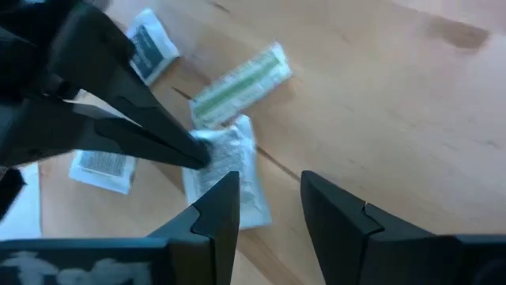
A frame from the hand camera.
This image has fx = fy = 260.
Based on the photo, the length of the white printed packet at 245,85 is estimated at 2.4 inches.
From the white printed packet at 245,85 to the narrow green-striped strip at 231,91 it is 0.3 inches.
